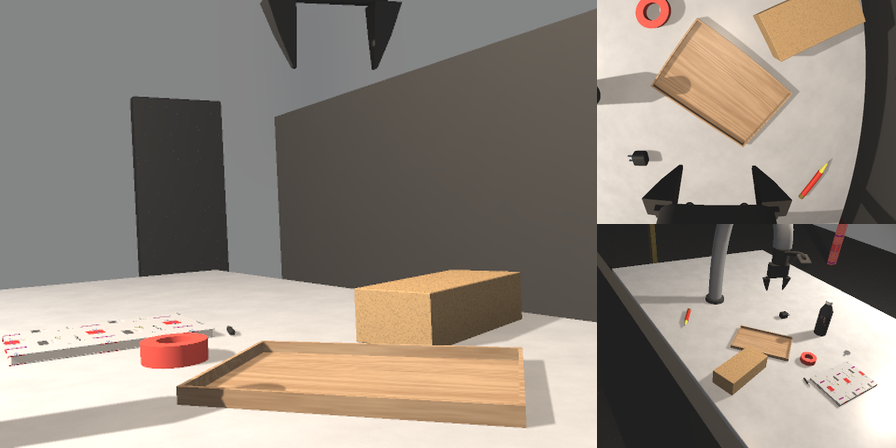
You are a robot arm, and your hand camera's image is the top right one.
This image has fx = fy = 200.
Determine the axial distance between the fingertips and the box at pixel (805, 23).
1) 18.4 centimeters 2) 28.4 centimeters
1
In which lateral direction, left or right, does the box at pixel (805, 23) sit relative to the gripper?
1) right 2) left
1
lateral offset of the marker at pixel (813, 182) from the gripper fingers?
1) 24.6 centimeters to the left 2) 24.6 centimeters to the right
2
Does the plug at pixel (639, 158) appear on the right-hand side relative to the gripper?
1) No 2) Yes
1
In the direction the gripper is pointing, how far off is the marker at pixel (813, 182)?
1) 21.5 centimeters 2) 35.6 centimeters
1
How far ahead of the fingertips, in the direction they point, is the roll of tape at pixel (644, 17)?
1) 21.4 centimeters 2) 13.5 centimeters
1
